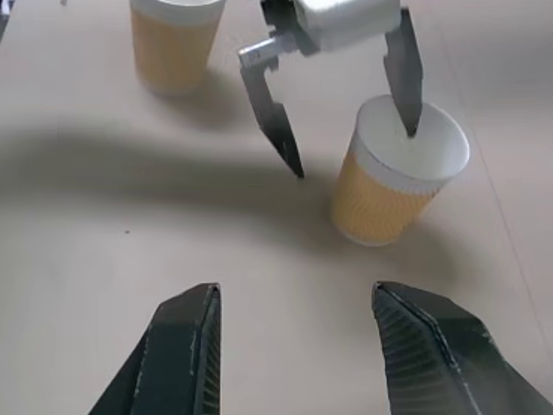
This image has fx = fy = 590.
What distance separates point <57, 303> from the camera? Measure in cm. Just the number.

33.3

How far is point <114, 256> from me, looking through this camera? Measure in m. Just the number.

0.360

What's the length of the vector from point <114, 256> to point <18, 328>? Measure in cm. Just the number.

7.1

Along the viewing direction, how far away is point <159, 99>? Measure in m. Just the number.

0.451

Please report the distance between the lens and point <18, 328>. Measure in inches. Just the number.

12.5

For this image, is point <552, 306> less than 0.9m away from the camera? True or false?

true

